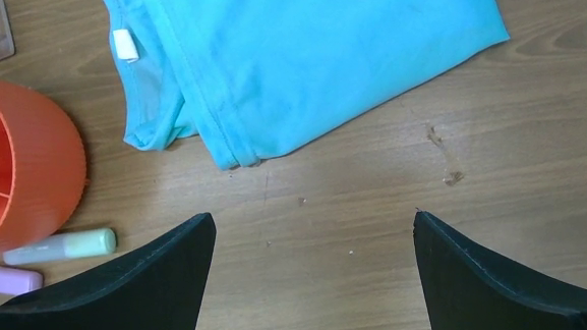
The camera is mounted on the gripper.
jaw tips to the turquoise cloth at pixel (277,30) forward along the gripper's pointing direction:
214 millimeters
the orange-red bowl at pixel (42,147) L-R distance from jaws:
215 millimeters to the left
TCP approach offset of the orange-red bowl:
132 millimeters
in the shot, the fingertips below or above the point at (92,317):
above
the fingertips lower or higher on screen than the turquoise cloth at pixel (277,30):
lower
